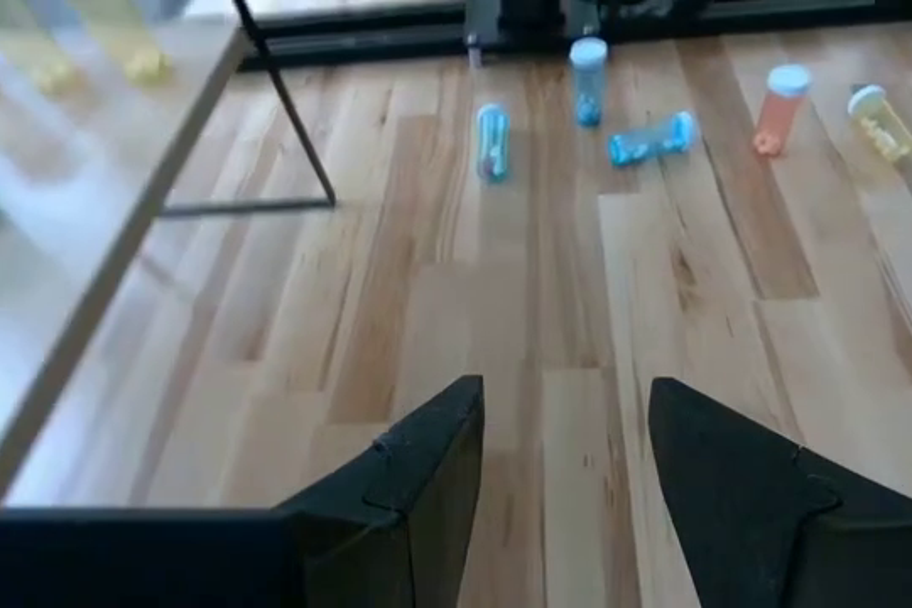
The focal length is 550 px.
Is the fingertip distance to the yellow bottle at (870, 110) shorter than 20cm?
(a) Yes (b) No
b
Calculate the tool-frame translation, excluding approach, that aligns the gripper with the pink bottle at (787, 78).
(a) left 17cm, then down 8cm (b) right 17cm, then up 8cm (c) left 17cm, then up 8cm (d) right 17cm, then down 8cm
b
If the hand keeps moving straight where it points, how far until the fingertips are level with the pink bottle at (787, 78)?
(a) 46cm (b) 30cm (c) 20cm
b
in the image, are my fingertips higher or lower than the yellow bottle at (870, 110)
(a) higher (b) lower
b
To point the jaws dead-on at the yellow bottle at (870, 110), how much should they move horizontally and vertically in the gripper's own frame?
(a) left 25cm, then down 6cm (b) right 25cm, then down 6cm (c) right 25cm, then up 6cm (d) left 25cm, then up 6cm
c
